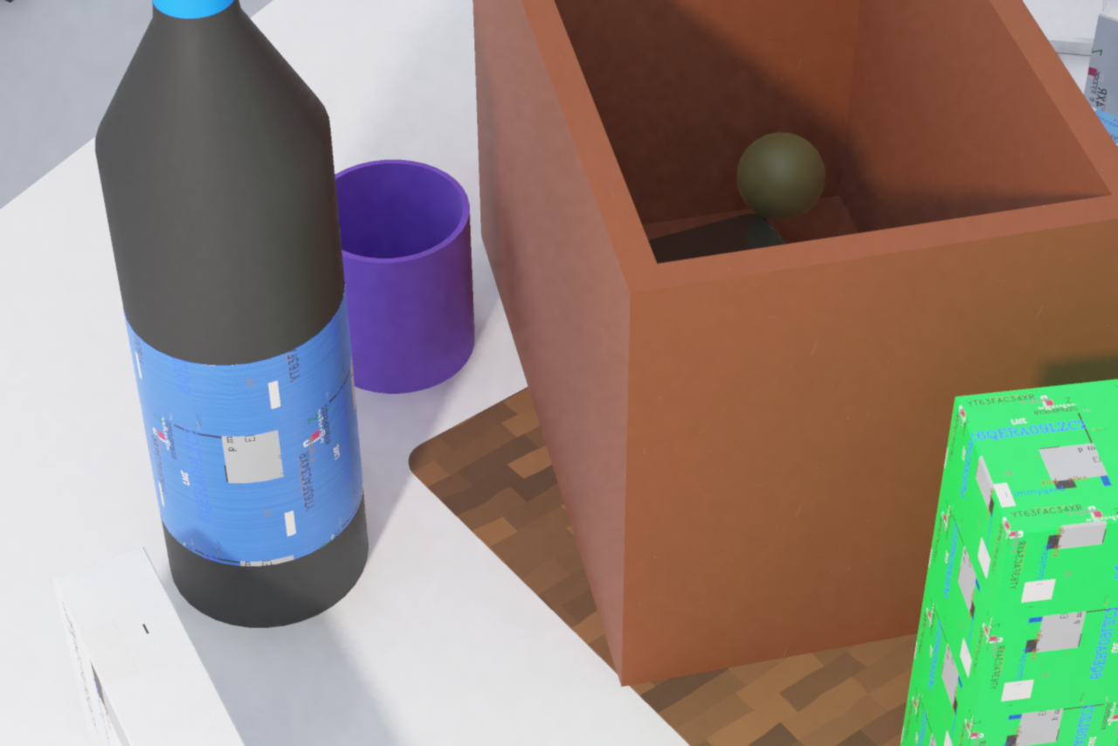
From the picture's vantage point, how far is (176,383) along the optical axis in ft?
2.954

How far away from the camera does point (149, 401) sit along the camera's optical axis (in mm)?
924

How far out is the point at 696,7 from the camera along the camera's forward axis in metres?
1.097

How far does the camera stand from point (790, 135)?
1.118 metres

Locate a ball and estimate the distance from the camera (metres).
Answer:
(781,176), 1.106 metres

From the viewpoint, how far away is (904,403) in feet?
2.914

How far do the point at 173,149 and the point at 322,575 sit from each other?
0.231 metres

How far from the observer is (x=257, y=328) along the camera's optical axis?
0.878m

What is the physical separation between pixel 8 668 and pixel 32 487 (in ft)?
0.347

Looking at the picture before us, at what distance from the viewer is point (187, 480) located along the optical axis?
0.940m

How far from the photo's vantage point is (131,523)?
3.409 feet

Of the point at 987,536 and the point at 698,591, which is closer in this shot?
the point at 987,536

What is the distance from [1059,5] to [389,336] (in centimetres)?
47.2

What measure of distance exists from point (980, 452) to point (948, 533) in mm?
56

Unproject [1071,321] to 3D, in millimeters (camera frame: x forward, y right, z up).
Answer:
(878, 194, 20)

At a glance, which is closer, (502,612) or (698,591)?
(698,591)

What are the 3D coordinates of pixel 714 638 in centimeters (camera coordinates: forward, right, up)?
(96.1, 6.5, -11.0)

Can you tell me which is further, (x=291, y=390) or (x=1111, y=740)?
(x=291, y=390)
